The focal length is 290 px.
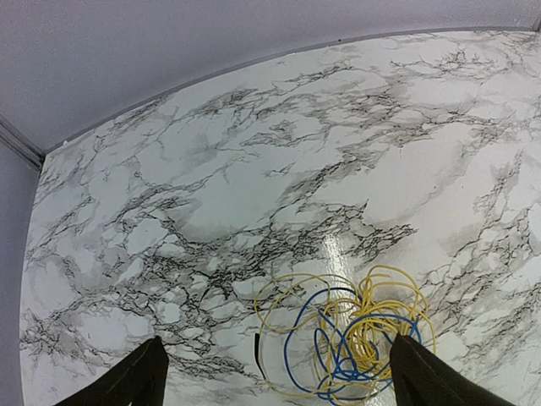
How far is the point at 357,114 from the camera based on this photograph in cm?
32.7

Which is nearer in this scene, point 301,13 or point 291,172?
point 291,172

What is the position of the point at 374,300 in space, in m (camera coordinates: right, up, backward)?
(0.087, -0.081, -0.234)

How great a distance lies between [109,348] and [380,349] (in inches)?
11.02

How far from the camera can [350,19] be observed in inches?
15.36

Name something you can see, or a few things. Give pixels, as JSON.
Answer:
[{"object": "cables", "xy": [355, 334]}]

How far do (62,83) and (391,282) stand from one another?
21.93 inches

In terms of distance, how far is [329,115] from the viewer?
334 millimetres

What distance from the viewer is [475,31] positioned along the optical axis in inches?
14.90

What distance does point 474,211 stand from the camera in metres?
0.248

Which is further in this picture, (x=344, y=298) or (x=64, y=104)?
(x=64, y=104)

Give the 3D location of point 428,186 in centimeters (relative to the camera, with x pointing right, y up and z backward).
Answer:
(16.1, 2.4, -27.0)

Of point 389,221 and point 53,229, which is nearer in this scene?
point 389,221

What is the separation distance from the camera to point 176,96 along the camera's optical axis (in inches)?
16.22

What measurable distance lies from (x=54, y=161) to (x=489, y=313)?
0.679 meters

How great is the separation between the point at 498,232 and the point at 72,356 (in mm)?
504

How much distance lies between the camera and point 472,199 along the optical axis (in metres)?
0.254

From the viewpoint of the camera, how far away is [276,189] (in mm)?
302
